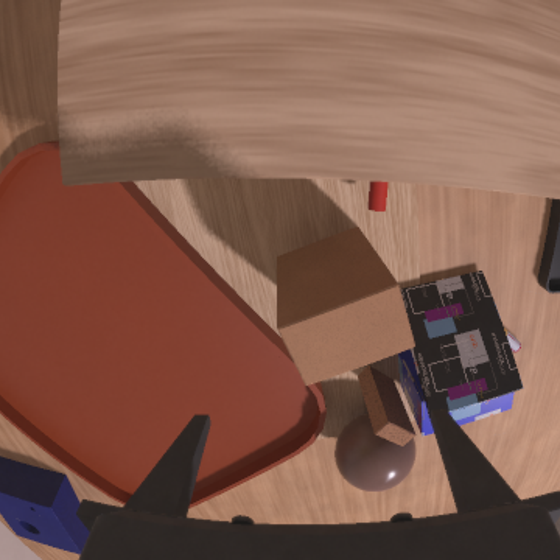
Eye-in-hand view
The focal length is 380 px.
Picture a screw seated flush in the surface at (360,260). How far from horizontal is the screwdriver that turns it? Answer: 0 degrees
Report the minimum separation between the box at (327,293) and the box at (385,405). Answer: 2.9 in
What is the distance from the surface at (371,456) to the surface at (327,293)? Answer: 5.9 in
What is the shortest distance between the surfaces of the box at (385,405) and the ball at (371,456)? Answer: 0.3 in
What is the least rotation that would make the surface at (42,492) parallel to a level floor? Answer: 90 degrees
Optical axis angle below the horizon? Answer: 66 degrees
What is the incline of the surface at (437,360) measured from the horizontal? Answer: 50 degrees
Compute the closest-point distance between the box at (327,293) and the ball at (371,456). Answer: 4.1 in
